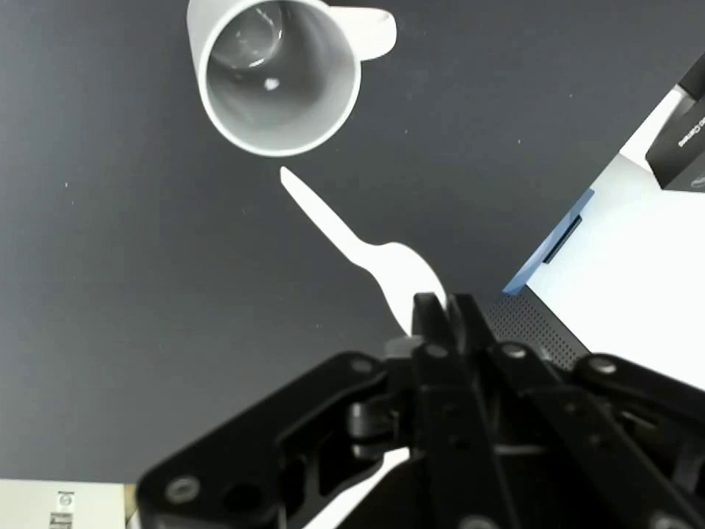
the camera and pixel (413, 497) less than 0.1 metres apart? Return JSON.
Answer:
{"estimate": true}
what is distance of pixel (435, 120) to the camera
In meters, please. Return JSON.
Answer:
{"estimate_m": 0.479}
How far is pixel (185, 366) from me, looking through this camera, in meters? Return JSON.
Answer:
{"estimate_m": 0.549}
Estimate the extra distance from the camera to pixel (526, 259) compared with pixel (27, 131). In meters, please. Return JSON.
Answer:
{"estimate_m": 0.264}
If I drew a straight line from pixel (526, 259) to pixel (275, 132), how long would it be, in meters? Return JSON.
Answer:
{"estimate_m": 0.410}
